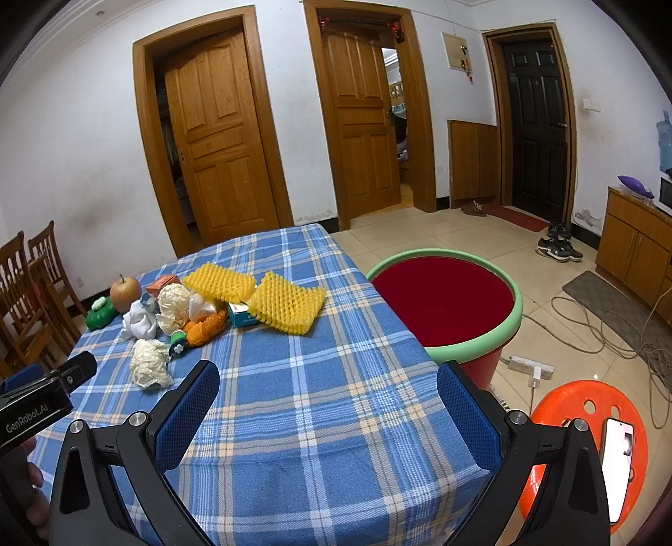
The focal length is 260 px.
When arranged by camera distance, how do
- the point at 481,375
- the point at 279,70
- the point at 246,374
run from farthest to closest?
the point at 279,70
the point at 481,375
the point at 246,374

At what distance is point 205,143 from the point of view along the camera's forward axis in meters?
1.753

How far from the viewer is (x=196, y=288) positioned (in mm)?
288

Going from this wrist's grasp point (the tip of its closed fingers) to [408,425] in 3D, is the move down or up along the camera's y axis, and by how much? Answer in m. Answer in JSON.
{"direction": "down", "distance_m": 0.067}

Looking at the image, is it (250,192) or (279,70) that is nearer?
(279,70)

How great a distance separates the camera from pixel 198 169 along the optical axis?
1.878 metres

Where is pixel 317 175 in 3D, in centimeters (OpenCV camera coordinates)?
(-9.8, -84.7, 184.4)

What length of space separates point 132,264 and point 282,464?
2244 mm

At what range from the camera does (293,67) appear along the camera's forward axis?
1361mm

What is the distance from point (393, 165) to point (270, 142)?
1339 millimetres

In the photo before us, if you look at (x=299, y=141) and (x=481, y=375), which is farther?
(x=299, y=141)

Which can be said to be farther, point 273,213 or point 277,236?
point 273,213

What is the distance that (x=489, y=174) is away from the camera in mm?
2183

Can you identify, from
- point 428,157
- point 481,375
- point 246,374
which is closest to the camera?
point 246,374

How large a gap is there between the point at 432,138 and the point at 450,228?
0.850 meters

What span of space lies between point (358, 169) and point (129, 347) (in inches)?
90.63

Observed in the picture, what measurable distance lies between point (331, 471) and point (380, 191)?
8.448ft

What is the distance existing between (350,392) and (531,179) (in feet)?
9.628

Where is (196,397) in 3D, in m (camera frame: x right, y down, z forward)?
(-0.052, 0.043, 0.085)

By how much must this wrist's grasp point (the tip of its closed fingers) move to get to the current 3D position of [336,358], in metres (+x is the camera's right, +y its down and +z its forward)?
(0.005, 0.031, 0.113)

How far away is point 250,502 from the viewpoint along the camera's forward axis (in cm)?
12.7

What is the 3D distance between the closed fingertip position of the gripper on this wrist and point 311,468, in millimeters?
94

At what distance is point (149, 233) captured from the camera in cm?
163.5

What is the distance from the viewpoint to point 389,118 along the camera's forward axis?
2138mm

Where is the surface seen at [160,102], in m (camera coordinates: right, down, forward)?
(-1.575, -1.712, 1.547)

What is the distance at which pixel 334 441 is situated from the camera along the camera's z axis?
168 millimetres

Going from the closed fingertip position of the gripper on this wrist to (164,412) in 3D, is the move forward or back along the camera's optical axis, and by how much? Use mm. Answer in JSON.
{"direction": "back", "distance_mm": 63}
